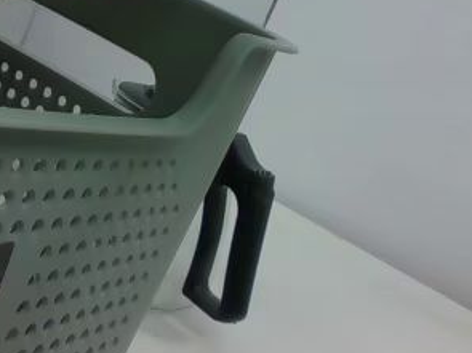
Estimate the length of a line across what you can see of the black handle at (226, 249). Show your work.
True span ≈ 10.3 cm
Endpoints: (212, 316), (250, 145)
Span in pixels = √((250 − 212)² + (316 − 145)²) = 175 px
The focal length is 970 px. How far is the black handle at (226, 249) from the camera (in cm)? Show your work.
Distance = focal length × true span ÷ span in pixels = 970 × 10.3 ÷ 175 = 57.1 cm
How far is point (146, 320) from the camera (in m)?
0.582
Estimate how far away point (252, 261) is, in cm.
56.2
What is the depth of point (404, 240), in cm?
93.1
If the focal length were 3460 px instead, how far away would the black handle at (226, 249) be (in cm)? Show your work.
Distance = focal length × true span ÷ span in pixels = 3460 × 10.3 ÷ 175 = 203.6 cm
